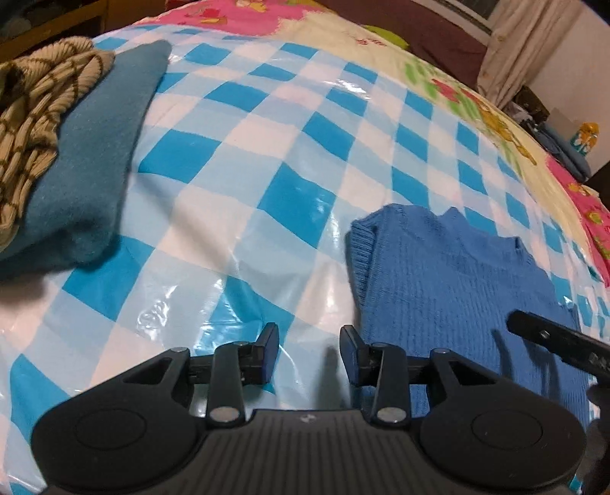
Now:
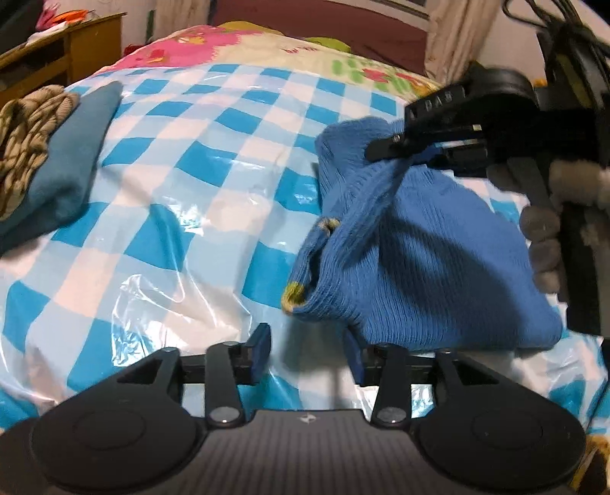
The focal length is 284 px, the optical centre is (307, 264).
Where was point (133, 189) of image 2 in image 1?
[190, 231]
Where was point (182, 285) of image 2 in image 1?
hidden
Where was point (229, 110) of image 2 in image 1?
[316, 116]
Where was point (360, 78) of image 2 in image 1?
[435, 92]
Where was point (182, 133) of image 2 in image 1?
[260, 144]
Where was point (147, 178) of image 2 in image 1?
[216, 220]
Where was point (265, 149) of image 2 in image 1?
[366, 191]
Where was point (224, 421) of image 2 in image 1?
on the gripper
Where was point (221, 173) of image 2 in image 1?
[319, 225]
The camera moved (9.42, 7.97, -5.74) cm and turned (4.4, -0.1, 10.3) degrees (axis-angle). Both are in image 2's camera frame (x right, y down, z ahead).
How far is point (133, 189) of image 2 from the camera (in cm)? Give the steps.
Same point in image 1: (190, 231)
Lens distortion: too large to triangulate
Depth by eye ≈ 23.2 cm
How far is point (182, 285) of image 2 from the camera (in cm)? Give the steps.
Same point in image 1: hidden, so can't triangulate
Depth by eye ≈ 19.3 cm
